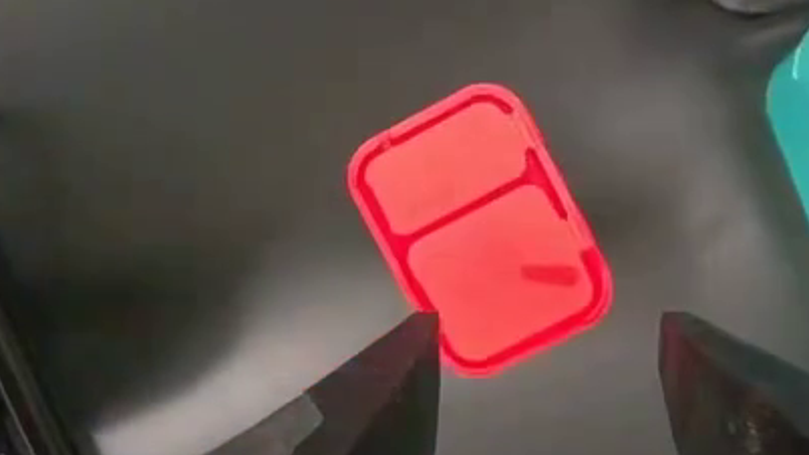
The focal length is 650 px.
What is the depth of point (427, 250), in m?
0.160
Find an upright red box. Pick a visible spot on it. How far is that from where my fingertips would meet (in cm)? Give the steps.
Where the fingertips would meet: at (553, 337), depth ≈ 11.0 cm
Upright red box: at (477, 228), depth ≈ 15.9 cm
Ahead = object depth − fingertip depth = 15.9 − 11.0 = 4.9 cm
Right of the fingertips ≈ -1.4 cm
Down from the fingertips ≈ -1.8 cm
Straight-line distance = √(ahead² + right² + down²) = √(4.9² + (-1.4)² + (-1.8)²) = 5.4 cm
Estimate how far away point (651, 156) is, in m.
0.234
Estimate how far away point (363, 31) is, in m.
0.236
